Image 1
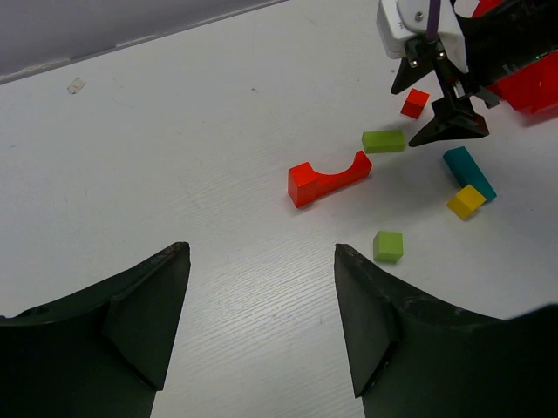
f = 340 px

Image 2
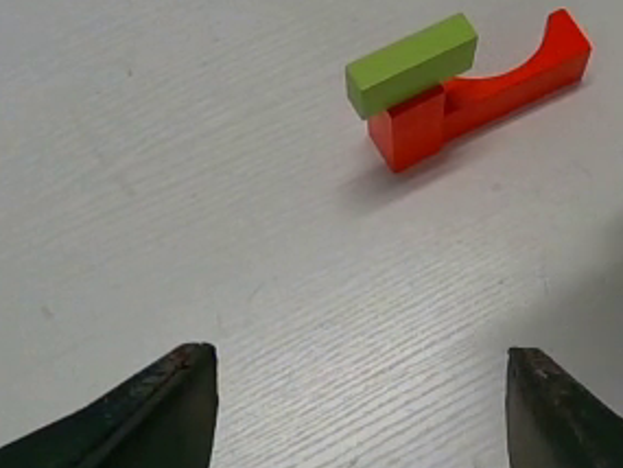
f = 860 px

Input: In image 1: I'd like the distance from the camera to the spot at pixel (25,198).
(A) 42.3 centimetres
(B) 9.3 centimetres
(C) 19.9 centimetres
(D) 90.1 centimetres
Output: A
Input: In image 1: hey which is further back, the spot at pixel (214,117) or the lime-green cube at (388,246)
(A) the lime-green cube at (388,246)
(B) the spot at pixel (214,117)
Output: B
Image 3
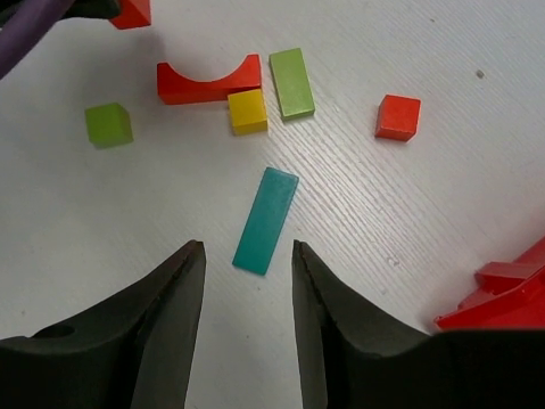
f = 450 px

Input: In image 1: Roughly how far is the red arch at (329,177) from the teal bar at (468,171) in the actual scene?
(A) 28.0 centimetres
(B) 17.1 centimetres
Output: B
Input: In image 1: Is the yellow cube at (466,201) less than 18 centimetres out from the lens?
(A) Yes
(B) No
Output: B
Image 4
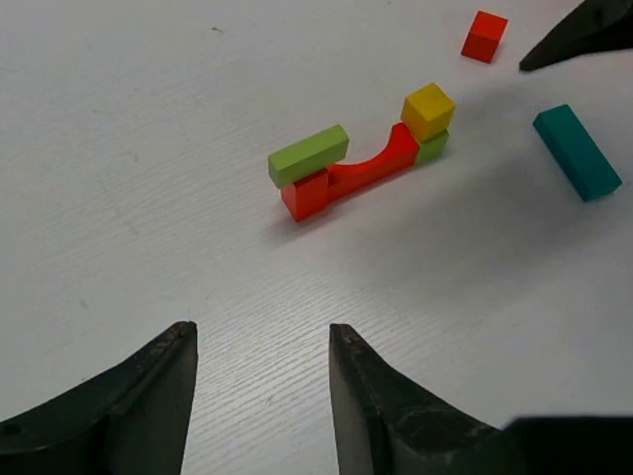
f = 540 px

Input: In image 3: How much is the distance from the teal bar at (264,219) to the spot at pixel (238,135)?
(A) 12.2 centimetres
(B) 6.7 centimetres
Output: B
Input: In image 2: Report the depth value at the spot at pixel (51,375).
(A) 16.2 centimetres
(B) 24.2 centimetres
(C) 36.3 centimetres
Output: C
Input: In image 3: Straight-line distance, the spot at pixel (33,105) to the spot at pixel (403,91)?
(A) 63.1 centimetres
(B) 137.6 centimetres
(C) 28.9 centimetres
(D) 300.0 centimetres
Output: C
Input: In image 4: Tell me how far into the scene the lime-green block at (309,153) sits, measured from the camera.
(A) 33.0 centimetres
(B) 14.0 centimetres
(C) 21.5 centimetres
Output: A
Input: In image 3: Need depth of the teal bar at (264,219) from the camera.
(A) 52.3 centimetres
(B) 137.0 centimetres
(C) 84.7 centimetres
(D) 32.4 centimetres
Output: D
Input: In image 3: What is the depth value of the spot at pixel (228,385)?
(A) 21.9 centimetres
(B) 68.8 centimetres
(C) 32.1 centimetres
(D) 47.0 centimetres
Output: C
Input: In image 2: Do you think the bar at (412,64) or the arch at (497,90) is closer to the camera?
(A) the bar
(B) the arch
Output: A
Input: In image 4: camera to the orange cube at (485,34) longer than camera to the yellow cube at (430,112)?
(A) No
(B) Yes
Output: B
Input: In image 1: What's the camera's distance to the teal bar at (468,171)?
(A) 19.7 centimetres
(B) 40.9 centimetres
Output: B
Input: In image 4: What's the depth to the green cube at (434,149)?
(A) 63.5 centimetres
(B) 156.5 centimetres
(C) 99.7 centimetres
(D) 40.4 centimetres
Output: D
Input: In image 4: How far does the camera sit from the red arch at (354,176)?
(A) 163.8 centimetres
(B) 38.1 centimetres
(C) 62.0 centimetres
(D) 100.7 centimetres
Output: B
